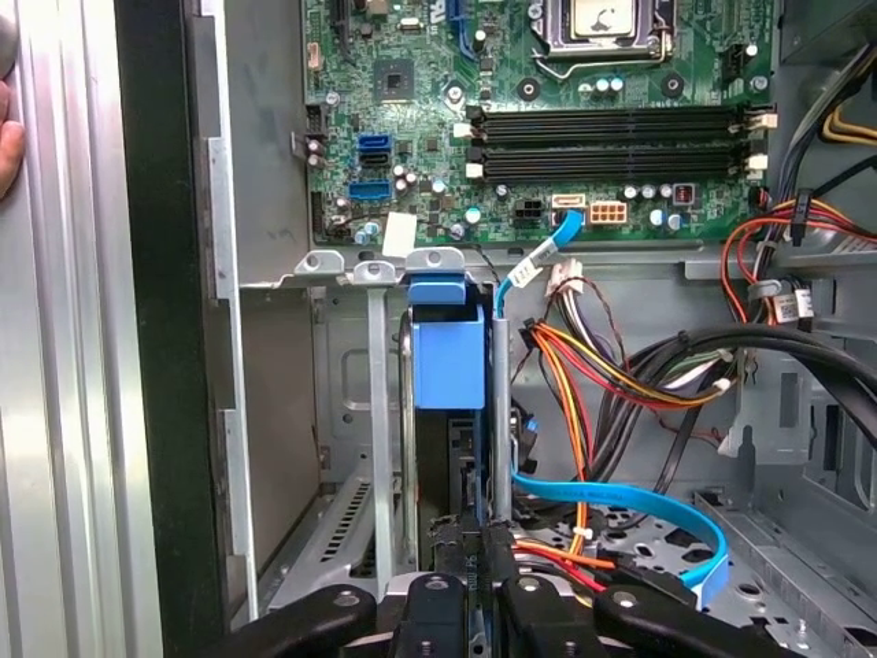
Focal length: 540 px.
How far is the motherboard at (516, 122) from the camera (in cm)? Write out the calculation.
Physical span ≈ 23.8 cm
Edge pixels: (307, 122), (774, 122)
Span in pixels = 774 - 307 = 467 px
Distance = focal length × physical span / span in pixels = 540 × 23.8 / 467 = 27.5 cm
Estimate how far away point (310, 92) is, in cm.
29.4
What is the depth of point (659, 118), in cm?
28.0
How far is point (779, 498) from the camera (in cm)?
28.3
